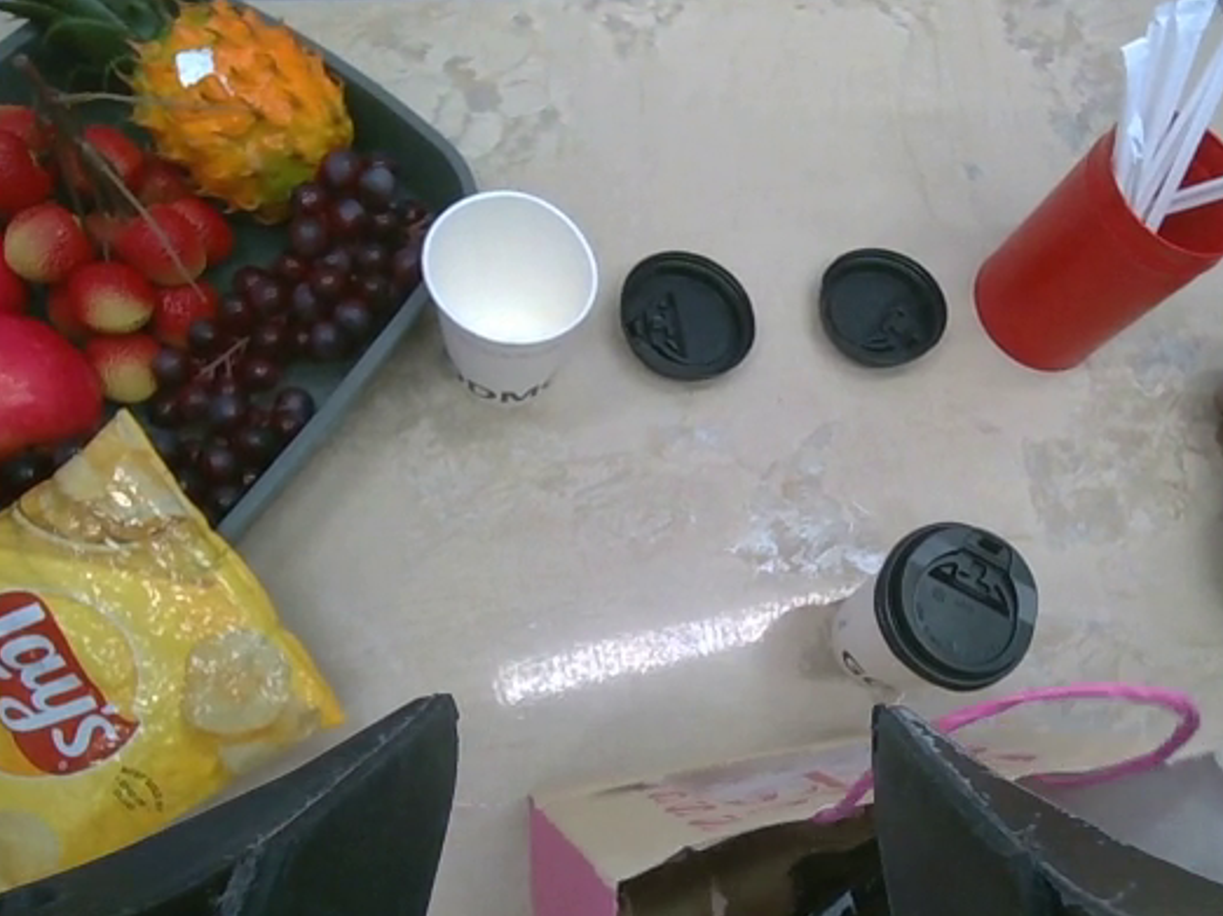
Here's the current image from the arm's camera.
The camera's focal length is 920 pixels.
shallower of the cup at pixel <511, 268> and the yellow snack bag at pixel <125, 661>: The yellow snack bag.
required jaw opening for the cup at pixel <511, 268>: 9 centimetres.
